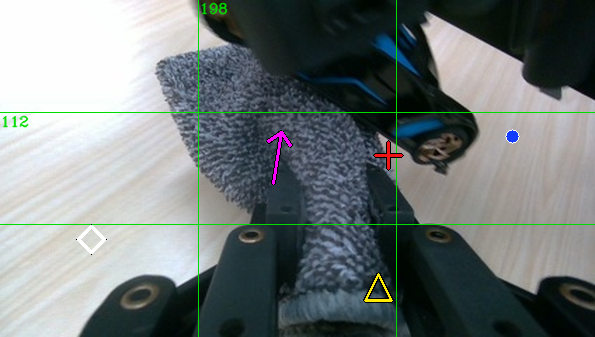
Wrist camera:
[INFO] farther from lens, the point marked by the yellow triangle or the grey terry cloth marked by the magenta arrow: the grey terry cloth marked by the magenta arrow
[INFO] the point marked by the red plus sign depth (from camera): 22 centimeters
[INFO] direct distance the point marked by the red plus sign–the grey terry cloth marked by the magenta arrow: 14 centimeters
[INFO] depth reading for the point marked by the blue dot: 26 centimeters
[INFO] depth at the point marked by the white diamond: 15 centimeters
